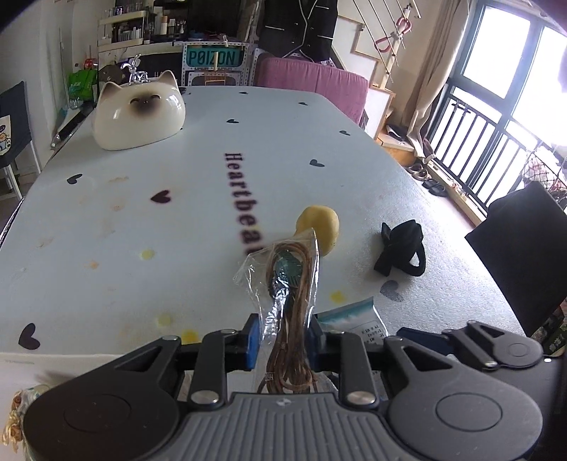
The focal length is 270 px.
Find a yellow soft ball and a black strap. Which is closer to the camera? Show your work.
Yellow soft ball: pixel (321, 218), depth ≈ 25.1 cm
Black strap: pixel (402, 240), depth ≈ 27.7 cm
Compare the depths: 25.1 < 27.7
Closer to the camera: yellow soft ball
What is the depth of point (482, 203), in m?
1.897
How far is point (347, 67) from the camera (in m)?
1.478
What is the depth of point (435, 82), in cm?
182.4
